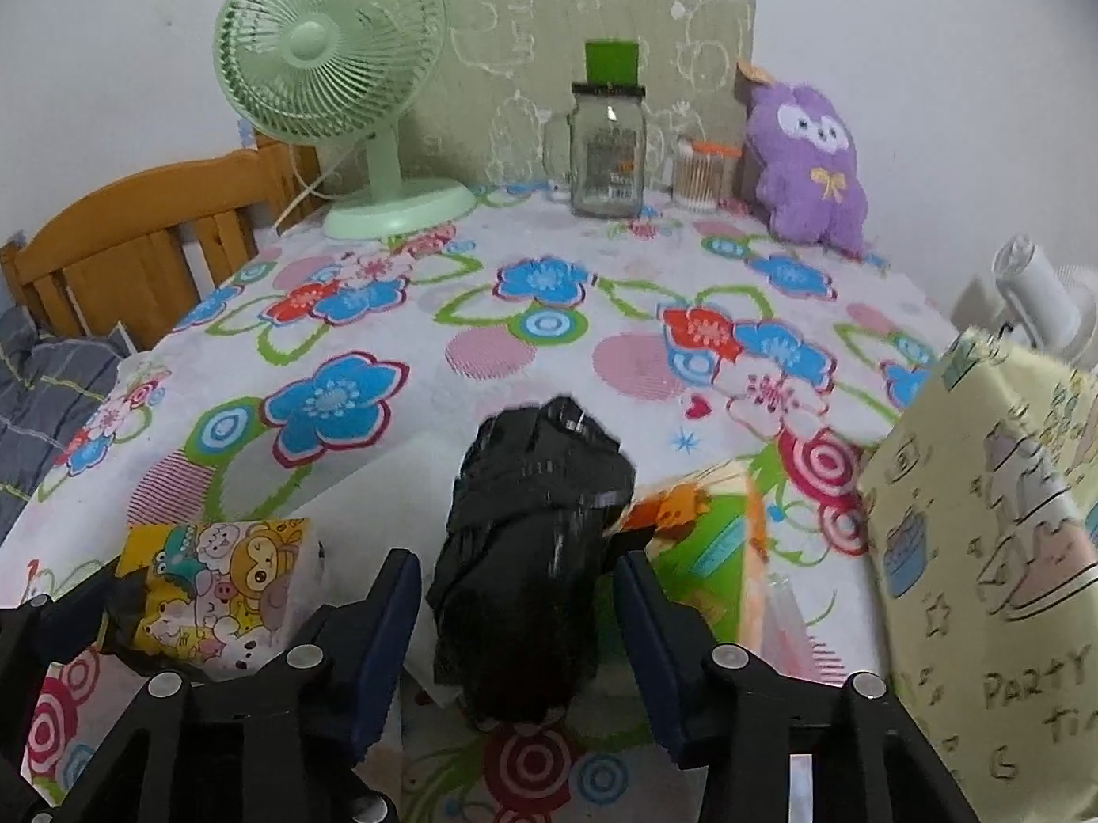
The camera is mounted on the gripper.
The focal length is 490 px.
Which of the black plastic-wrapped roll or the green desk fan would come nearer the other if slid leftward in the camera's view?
the black plastic-wrapped roll
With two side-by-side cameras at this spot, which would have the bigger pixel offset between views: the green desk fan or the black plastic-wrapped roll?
the black plastic-wrapped roll
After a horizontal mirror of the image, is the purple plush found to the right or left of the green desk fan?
left
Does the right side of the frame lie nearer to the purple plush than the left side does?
yes
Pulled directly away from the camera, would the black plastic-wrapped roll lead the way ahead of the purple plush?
no
